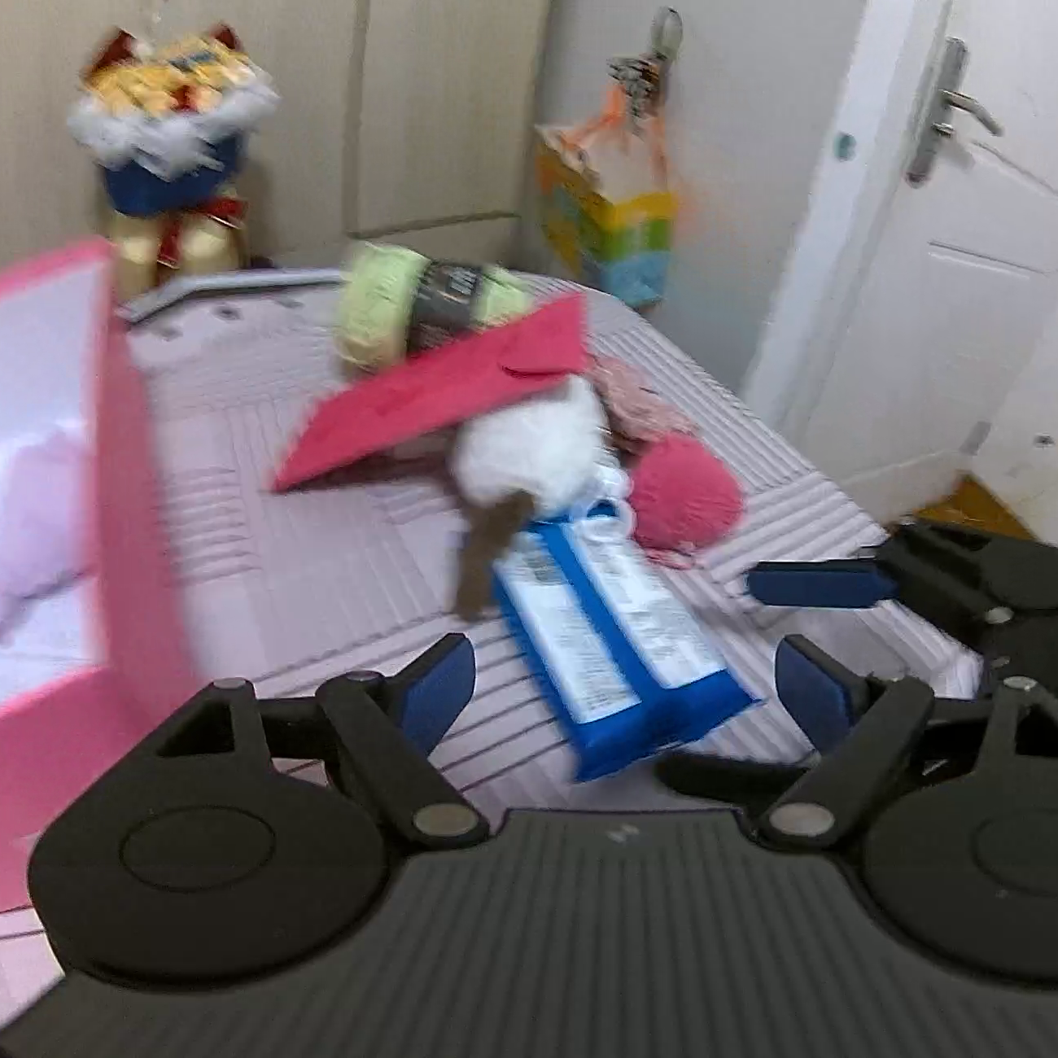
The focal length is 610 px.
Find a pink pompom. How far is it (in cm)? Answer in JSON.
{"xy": [687, 501], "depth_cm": 29.5}
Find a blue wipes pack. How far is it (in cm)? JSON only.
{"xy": [628, 674], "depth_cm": 22.7}
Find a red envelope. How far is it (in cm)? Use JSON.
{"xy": [461, 380], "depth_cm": 28.2}
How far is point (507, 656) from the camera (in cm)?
24.4
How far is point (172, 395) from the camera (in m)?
0.313
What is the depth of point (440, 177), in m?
0.960
